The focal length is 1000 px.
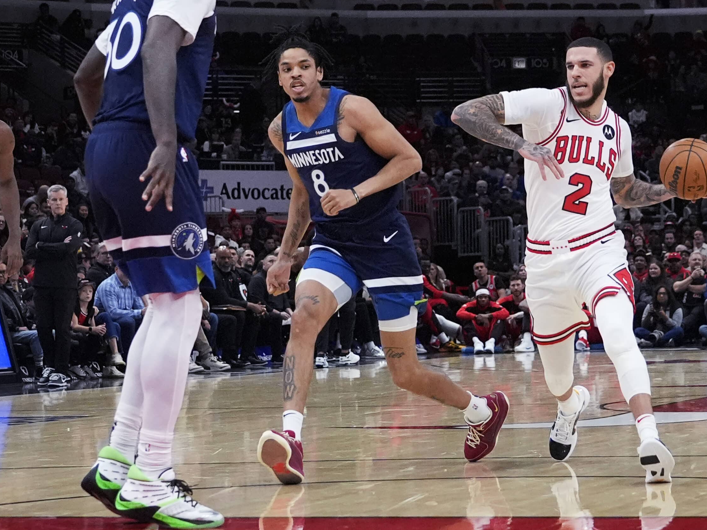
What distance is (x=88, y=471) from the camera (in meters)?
4.29

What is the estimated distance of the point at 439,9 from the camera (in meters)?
30.4

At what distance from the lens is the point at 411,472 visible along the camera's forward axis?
180 inches

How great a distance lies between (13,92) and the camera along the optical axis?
23.8m

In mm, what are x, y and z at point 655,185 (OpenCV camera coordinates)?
(1584, -419, 5231)

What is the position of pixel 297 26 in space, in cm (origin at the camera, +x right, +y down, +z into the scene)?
(-29, -125, 525)

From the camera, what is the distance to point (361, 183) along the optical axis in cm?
504

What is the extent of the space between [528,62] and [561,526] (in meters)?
26.8

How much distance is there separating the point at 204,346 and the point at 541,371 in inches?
183

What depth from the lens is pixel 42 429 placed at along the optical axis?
6849 millimetres

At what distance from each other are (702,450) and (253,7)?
25532mm

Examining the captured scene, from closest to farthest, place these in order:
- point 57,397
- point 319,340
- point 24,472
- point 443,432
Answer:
point 24,472, point 443,432, point 57,397, point 319,340

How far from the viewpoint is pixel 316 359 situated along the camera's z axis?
45.9 ft

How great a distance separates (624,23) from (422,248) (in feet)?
50.1

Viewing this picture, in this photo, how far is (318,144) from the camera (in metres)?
5.07

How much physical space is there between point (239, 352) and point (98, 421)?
24.7ft

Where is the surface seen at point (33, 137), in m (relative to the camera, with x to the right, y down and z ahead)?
(-6.33, -2.52, 19.95)

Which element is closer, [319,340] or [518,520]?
[518,520]

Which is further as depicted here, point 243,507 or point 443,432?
point 443,432

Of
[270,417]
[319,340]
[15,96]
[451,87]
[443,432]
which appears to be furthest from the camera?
[451,87]

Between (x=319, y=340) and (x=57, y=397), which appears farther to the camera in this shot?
(x=319, y=340)

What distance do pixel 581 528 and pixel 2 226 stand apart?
1359cm

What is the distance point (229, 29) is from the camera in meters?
28.3
